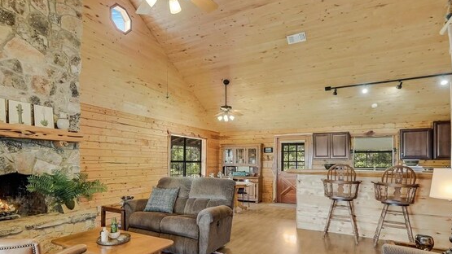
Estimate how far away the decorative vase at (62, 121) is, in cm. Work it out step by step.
Endpoints: (62, 111), (62, 129)
Actual span ≈ 27.4 cm
Span in pixels = 129 − 111 = 18 px
Focal length ≈ 260 px
Depth = focal length × actual span / span in pixels = 260 × 27.4 / 18 = 395.8 cm
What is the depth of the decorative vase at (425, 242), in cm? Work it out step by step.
Endpoints: (414, 242), (434, 242)
Actual span ≈ 17.5 cm
Span in pixels = 434 − 414 = 20 px
Depth = focal length × actual span / span in pixels = 260 × 17.5 / 20 = 227.5 cm
